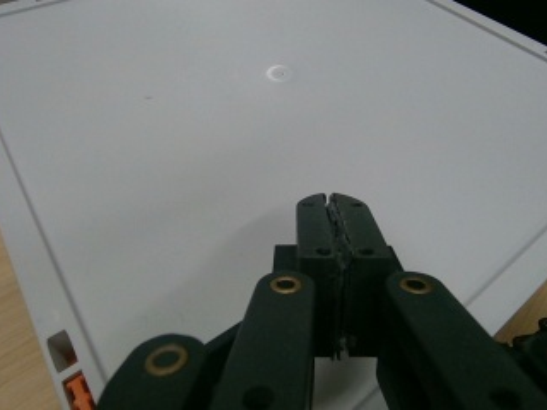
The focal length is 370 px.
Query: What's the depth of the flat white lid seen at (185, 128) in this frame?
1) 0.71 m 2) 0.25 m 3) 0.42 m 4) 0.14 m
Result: 4
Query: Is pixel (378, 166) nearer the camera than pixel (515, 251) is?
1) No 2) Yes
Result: 1
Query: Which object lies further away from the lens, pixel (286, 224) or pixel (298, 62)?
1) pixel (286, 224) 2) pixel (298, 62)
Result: 2
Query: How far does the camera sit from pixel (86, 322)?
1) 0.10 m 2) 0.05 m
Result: 1
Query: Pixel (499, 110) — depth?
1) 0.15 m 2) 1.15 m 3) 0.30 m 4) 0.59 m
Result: 1
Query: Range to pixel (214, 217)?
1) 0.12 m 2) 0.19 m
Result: 1
